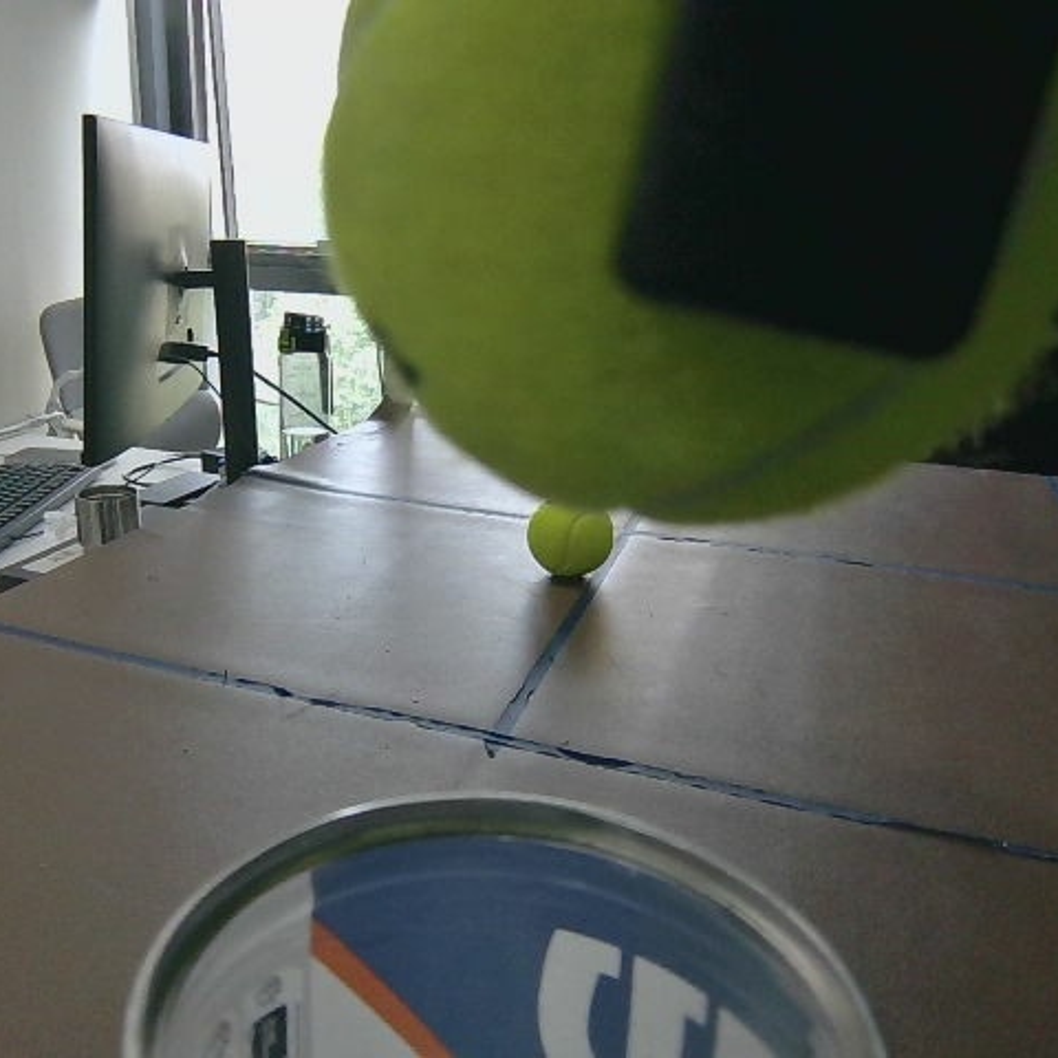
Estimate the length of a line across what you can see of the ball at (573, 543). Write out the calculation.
Physical size ≈ 6.5 cm
Opposite edges: (528, 535), (610, 550)
Size in the image = sqrt((610 - 528)^2 + (550 - 535)^2) = 83 px
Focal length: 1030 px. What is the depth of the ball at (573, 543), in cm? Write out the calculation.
Depth = focal length * physical size / size in the image = 1030 * 6.5 / 83 = 80.7 cm
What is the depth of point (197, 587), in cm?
78.7
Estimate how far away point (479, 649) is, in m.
0.686
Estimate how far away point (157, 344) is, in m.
1.136
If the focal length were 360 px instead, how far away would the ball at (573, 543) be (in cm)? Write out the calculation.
Depth = focal length * physical size / size in the image = 360 * 6.5 / 83 = 28.2 cm
